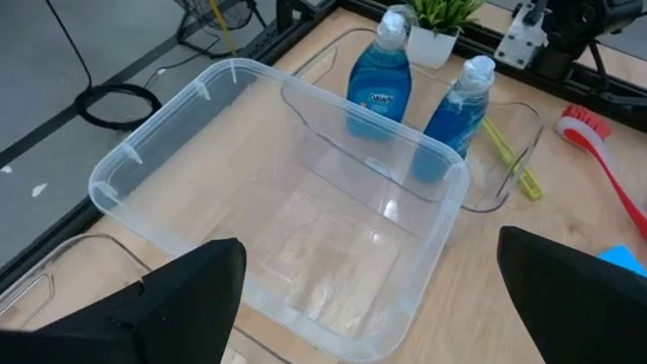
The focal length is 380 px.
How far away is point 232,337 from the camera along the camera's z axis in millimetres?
366

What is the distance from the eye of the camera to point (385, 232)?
43.3 cm

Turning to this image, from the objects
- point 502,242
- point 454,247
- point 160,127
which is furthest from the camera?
point 454,247

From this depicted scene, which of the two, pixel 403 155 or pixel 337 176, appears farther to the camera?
pixel 337 176

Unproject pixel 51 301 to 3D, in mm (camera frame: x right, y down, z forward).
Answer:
(-266, 117, 380)

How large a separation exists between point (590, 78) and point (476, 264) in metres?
0.373

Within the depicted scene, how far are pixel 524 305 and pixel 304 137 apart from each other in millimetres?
343

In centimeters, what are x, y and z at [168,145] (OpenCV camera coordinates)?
(-13.5, -3.2, 33.6)

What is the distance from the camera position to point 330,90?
1.829ft

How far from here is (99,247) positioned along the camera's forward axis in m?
0.412

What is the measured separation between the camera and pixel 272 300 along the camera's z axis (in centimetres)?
25.5

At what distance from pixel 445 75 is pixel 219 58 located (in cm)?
151.5

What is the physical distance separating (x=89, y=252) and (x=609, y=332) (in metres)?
0.457

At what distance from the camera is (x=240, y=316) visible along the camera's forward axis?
1.239 ft

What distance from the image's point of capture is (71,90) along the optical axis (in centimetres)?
172.8

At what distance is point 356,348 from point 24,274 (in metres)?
0.352

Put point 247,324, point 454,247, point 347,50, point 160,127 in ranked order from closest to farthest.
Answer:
point 160,127
point 247,324
point 454,247
point 347,50

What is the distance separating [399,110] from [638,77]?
0.435 meters

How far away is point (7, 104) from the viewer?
1672mm

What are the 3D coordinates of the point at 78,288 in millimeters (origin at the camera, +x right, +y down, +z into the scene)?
(-245, 107, 388)

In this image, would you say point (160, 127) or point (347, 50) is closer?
point (160, 127)

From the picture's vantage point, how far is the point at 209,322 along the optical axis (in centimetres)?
8.5

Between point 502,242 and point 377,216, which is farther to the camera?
point 377,216
